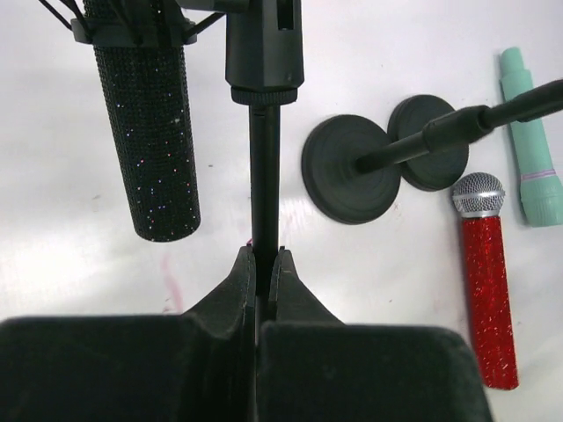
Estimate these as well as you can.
<question>quick q: the black glitter microphone at x=149, y=132 farther from cam than the mint-green microphone at x=530, y=141?</question>
<answer>no</answer>
<question>quick q: pixel x=15, y=69 farther from cam than pixel x=191, y=214?</question>
<answer>yes</answer>
<question>quick q: pixel x=189, y=238 farther from cam than pixel x=458, y=47?</question>
<answer>no</answer>
<question>quick q: pixel x=189, y=79 farther from cam than pixel x=376, y=33?</question>
<answer>no</answer>
<question>Please give distance of pixel x=191, y=214 from the mint-green microphone at x=530, y=141. Measure in cm. Roughly is fine.</question>
<answer>approx. 44 cm</answer>
<question>What's the depth to pixel x=437, y=37? Measure in cm. Roughly is fine.</question>
<answer>approx. 42 cm</answer>
<question>Tell me how far it is between pixel x=15, y=69 and the black glitter microphone at x=149, y=132. Measure in cm. Roughly is fine.</question>
<answer>approx. 17 cm</answer>
